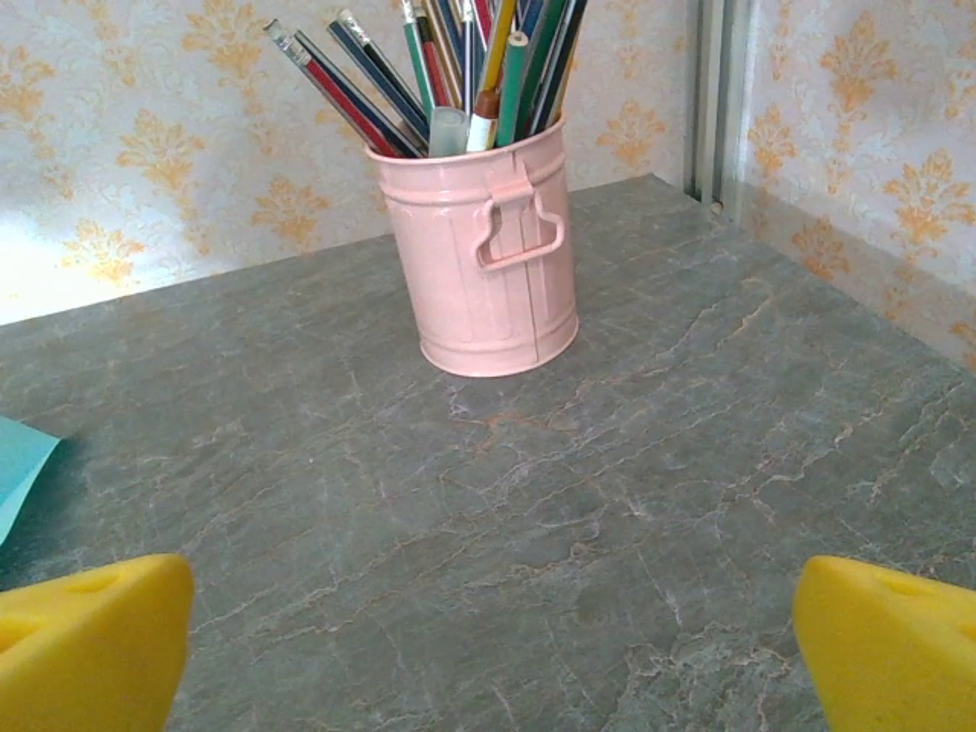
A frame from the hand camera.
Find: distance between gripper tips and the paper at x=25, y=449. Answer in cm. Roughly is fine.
Something like 31cm.
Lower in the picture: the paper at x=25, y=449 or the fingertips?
In the picture, the fingertips appear lower than the paper at x=25, y=449.
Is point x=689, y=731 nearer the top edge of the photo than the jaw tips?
No.
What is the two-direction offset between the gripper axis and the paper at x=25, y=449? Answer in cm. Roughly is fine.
Move 23cm left and 10cm down.
